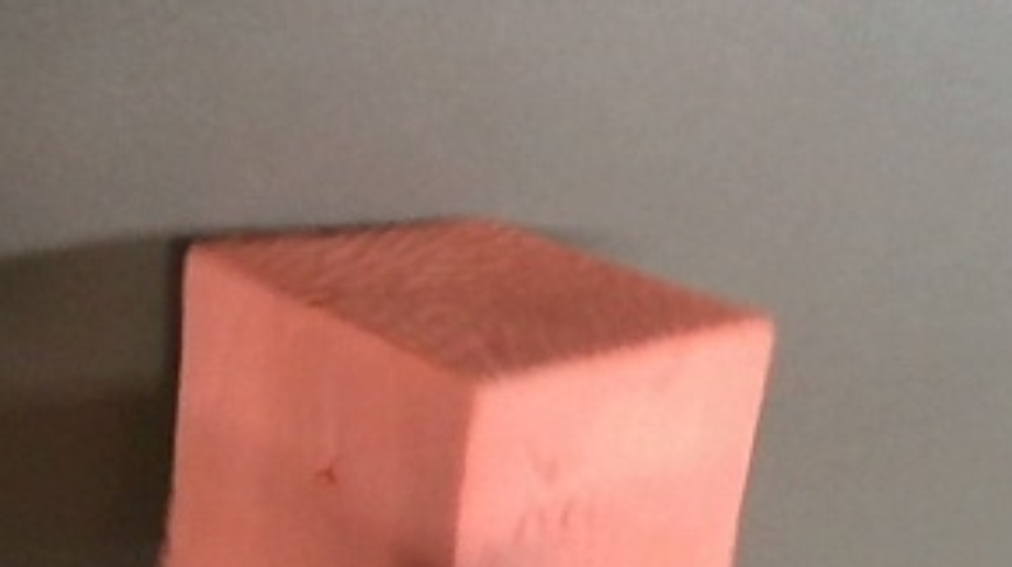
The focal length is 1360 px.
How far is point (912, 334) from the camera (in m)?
0.321
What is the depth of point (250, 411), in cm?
18.5
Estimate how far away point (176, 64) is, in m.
0.189
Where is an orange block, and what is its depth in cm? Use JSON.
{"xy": [435, 411], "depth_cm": 15.9}
